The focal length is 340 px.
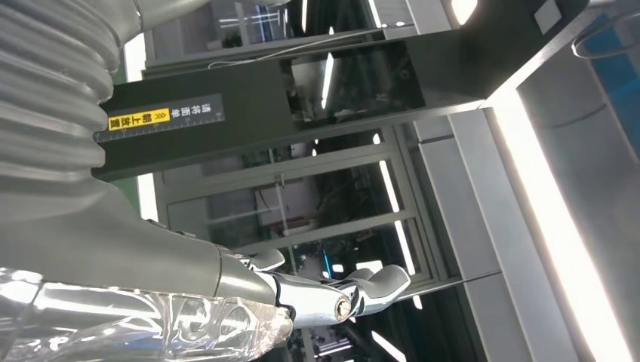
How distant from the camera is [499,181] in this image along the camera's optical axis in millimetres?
2878

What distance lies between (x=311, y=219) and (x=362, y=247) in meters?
0.579

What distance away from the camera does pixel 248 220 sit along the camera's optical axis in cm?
336.3

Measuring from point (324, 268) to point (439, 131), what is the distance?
1726mm

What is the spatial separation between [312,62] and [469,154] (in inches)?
106.39

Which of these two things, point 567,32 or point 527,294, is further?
point 527,294

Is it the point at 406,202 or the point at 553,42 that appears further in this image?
the point at 406,202

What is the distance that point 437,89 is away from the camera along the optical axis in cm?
59.7

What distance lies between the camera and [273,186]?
3.461 m

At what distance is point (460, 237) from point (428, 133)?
1.023 metres

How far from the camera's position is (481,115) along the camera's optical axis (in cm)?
307.7

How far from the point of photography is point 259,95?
0.573 m

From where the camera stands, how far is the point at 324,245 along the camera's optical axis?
3.271m

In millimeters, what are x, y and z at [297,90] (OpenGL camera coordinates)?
(-42, 156, -581)

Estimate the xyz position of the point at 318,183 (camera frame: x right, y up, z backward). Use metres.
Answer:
(-0.033, -0.035, -3.468)

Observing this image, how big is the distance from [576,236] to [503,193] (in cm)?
115.3

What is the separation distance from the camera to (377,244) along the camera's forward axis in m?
3.258

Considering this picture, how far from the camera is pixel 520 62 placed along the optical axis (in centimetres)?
50.0

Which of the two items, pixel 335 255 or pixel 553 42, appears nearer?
pixel 553 42

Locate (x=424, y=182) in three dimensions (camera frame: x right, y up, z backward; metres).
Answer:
(0.989, -0.018, -3.228)

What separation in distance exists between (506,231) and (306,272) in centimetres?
179.2
